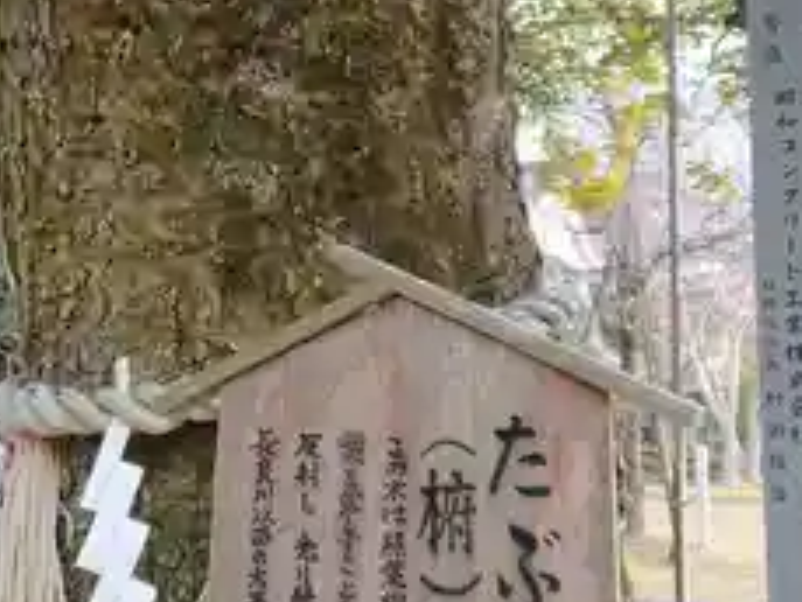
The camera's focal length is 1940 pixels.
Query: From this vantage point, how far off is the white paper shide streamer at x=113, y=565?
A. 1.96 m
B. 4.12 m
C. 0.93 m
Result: A
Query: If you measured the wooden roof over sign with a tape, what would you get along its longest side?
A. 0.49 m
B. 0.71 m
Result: A
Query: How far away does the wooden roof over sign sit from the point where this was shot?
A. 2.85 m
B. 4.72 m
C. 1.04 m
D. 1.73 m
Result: D
